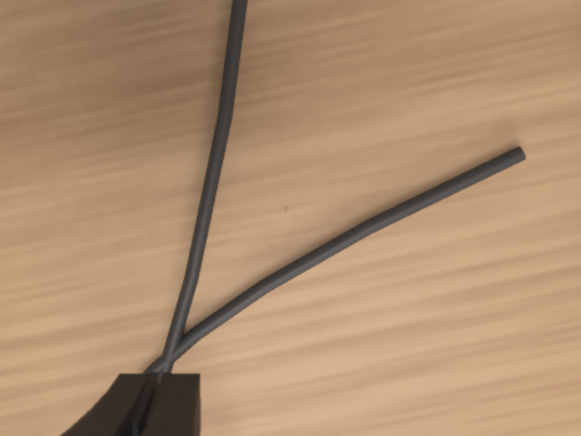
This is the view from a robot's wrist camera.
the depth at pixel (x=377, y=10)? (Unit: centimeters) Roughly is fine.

24 cm.

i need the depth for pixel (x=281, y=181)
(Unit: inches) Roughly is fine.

10 in.

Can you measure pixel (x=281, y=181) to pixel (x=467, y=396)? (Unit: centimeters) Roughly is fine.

10 cm.

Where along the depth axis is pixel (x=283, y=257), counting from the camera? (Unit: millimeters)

250 mm.

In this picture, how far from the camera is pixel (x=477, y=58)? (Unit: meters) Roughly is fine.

0.24 m.

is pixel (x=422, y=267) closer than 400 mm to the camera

Yes.

